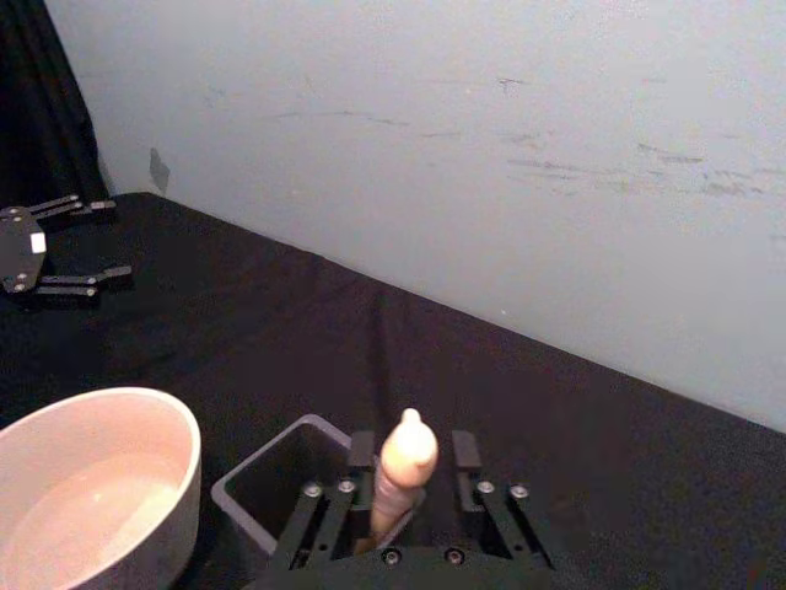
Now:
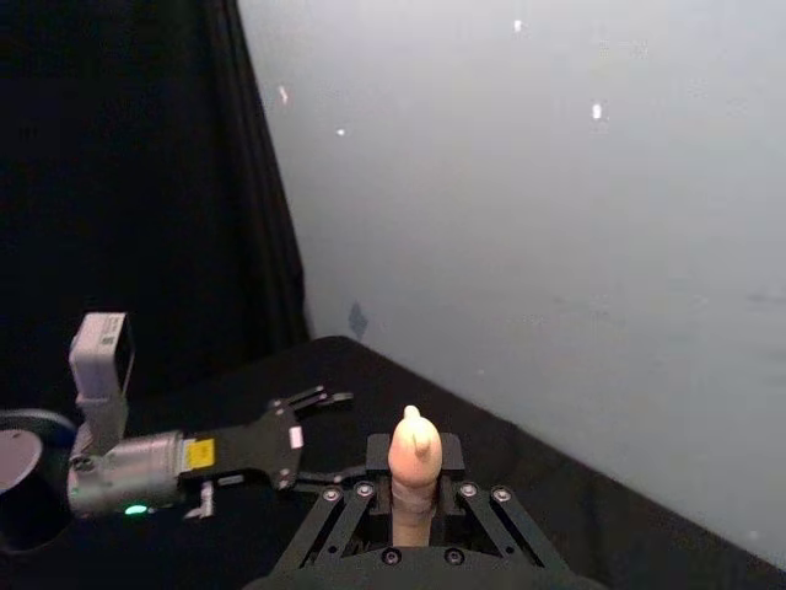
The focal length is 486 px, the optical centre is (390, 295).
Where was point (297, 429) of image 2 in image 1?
[40, 235]
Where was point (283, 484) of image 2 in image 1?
[18, 288]
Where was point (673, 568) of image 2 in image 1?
[438, 344]
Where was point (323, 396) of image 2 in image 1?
[78, 205]
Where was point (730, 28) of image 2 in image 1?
out of view
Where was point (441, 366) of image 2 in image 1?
[246, 208]
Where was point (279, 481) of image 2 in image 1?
[14, 285]
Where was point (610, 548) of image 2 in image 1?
[388, 338]
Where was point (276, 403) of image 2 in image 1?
[13, 211]
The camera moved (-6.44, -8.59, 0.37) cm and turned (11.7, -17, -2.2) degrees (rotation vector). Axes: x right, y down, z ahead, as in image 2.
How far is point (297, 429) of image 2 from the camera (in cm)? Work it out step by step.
Same point in image 1: (40, 235)
Lens distortion: small
With the camera's turn undone = (40, 235) rotated by (-11.7, 17, 2.2) degrees = (227, 328)
Parallax in y = 328 - 429 = -101 px
Pixels from centre = 328 - 295 = 33 px
Depth = (focal length × move down - pixels from centre × move ahead) / parallax = (486 × (-8.59) - 33 × 0.37) / (-101) = (-4174.74 - 12.21) / (-101) = -4186.95 / (-101) = 41.5 cm
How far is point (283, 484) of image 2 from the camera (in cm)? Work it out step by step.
Same point in image 1: (18, 288)
Lens distortion: small
With the camera's turn undone = (18, 288) rotated by (-11.7, 17, 2.2) degrees = (205, 372)
Parallax in y = 372 - 484 = -112 px
Pixels from centre = 372 - 295 = 77 px
Depth = (focal length × move down - pixels from centre × move ahead) / parallax = (486 × (-8.59) - 77 × 0.37) / (-112) = (-4174.74 - 28.49) / (-112) = -4203.23 / (-112) = 37.5 cm
